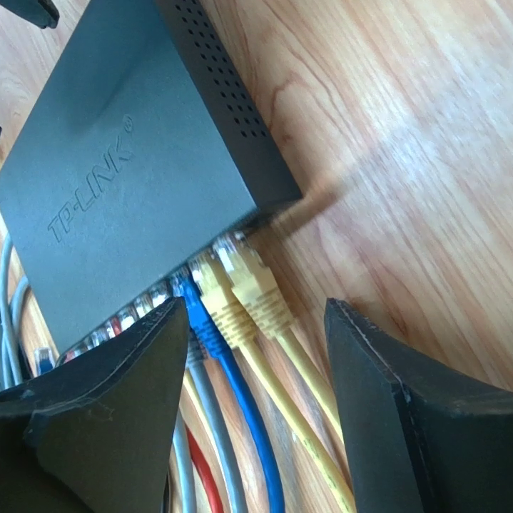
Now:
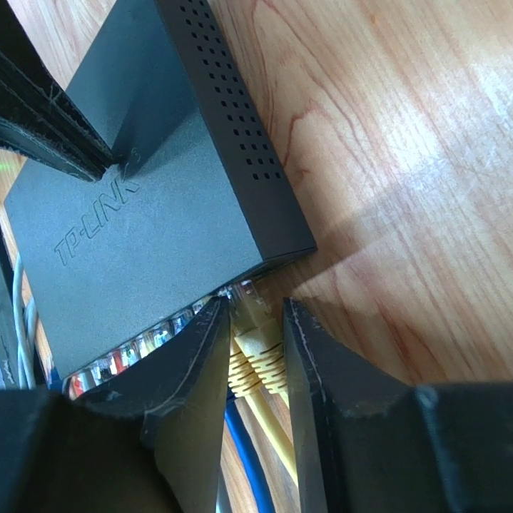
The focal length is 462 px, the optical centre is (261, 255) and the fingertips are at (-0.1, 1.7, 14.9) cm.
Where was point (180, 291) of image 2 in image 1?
[178, 247]
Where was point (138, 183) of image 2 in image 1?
[132, 151]
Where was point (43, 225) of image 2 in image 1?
[35, 205]
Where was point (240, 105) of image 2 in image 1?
[224, 71]
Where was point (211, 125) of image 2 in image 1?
[200, 87]
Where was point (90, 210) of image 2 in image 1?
[84, 183]
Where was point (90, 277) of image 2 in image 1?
[87, 249]
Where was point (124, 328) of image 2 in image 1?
[123, 294]
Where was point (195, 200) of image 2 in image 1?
[188, 159]
